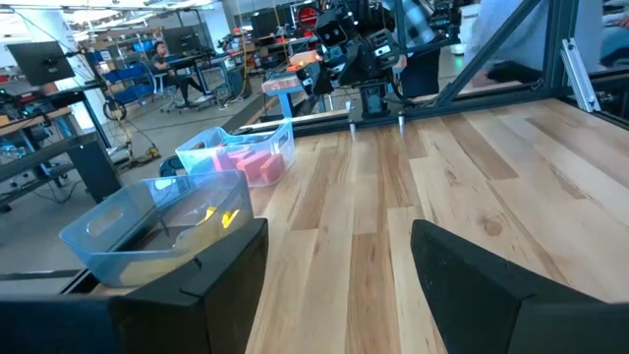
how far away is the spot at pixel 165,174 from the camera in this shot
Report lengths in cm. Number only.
65.5
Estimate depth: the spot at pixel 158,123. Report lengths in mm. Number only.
4751
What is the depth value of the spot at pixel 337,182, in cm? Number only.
50.4
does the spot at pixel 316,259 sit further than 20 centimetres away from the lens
yes
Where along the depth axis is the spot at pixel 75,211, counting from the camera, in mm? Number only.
3003
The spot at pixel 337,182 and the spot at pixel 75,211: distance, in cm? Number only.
343.4
